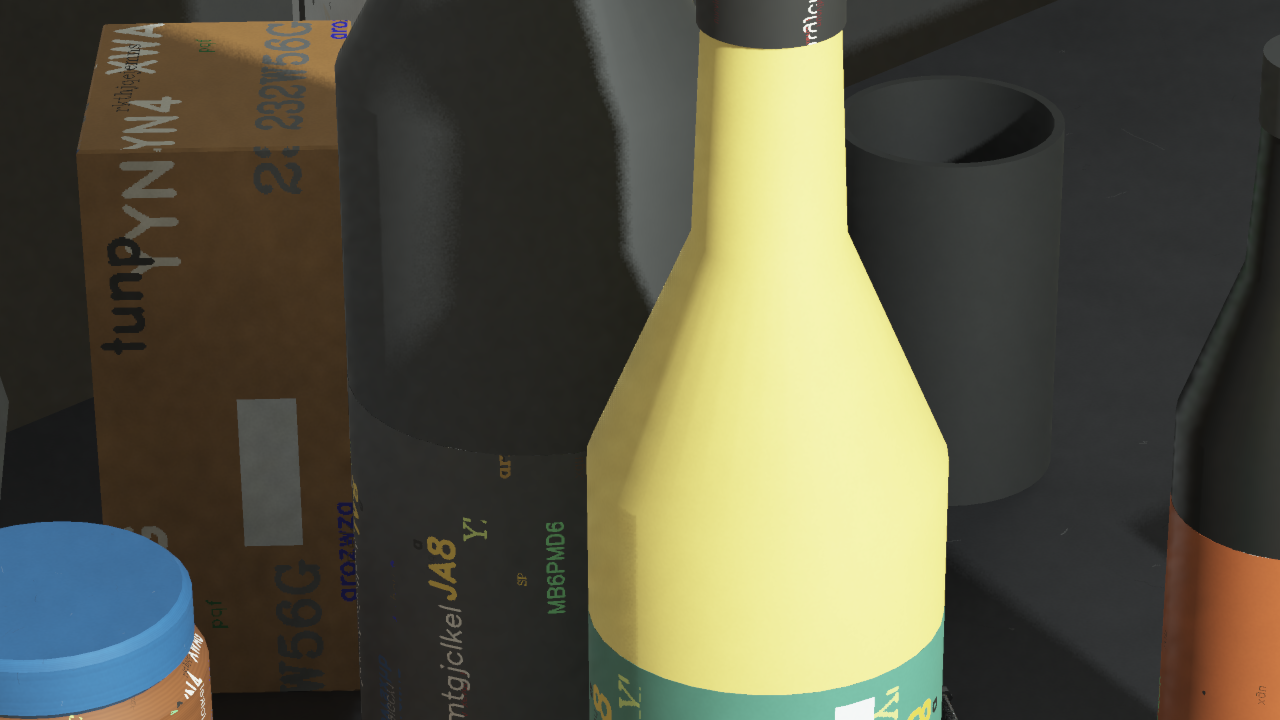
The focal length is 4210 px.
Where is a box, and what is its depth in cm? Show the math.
Position in the image: (226, 333)
Opposite edges: (212, 22), (221, 693)
Apparent size = √((221 - 212)² + (693 - 22)²) = 671 px
True size ≈ 18.3 cm
Distance from the camera = focal length · true size / apparent size = 4210 · 18.3 / 671 = 114.8 cm
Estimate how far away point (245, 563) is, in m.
1.136
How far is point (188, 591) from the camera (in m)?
0.945
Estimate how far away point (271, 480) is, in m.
1.124
